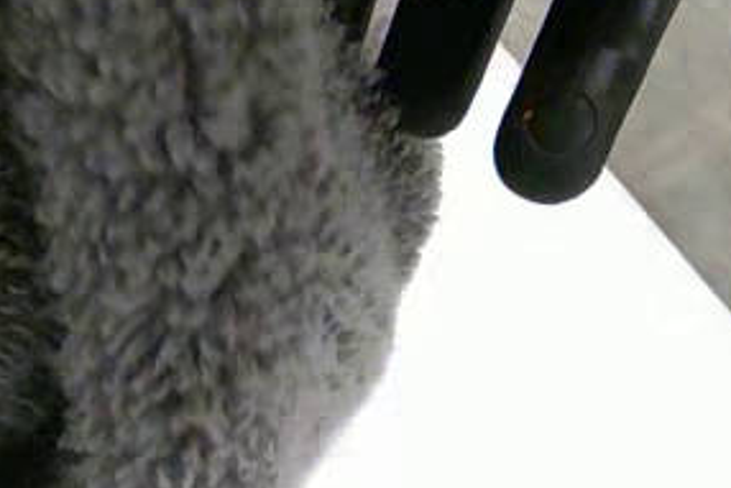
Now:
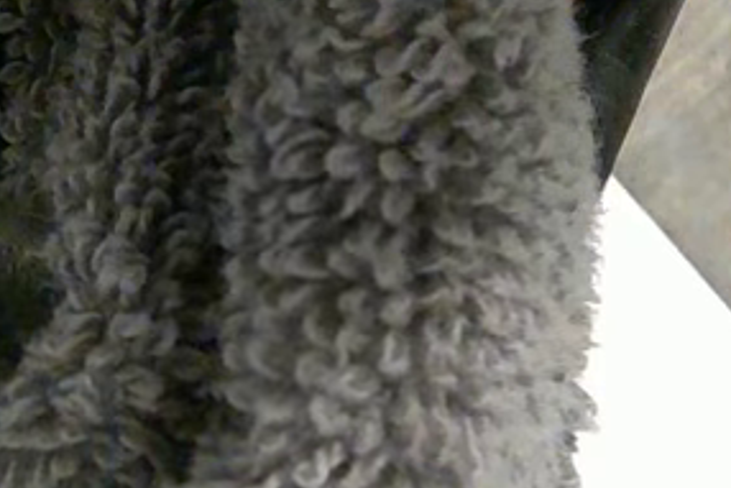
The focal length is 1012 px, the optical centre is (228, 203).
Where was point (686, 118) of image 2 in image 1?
[723, 161]
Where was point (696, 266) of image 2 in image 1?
out of view
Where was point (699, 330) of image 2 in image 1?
out of view
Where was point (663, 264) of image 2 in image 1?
[710, 317]
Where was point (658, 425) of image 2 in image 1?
out of view
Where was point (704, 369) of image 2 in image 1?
out of view
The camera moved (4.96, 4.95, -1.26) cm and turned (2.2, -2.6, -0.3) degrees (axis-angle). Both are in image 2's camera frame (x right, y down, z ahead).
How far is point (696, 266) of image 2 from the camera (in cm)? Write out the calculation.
In image 1: out of view, so can't triangulate
Depth by eye ≈ 57.9 cm
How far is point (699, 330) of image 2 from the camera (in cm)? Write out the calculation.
In image 1: out of view, so can't triangulate
Depth by eye ≈ 47.2 cm
